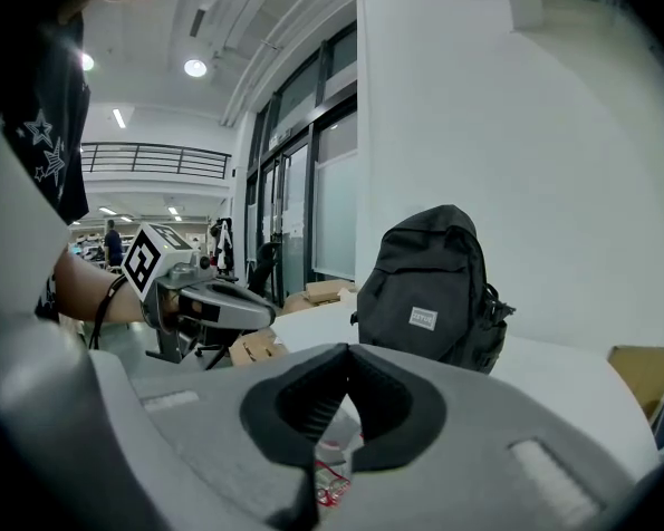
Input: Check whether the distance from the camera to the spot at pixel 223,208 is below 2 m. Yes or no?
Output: no
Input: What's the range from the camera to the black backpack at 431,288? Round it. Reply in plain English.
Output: Approximately 0.3 m.
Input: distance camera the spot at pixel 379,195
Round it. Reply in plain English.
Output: 0.9 m or so.
